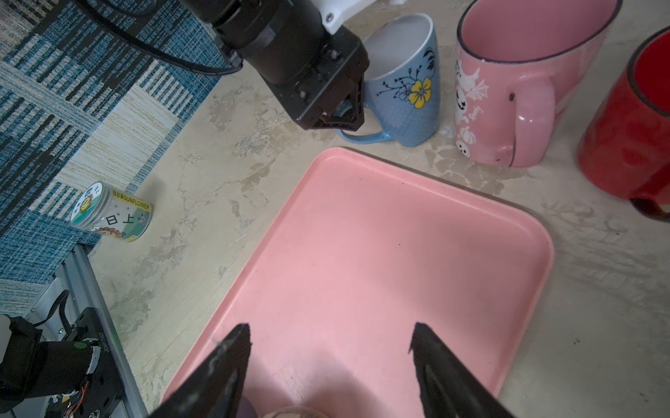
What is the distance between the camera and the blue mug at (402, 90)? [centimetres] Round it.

21 centimetres

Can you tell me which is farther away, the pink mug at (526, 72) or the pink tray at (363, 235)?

the pink tray

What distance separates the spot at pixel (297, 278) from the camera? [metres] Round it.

0.28 metres

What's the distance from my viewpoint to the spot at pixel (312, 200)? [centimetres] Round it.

32 centimetres

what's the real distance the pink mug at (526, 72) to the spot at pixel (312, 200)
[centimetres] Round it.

24 centimetres

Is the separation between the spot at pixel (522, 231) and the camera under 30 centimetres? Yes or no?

yes

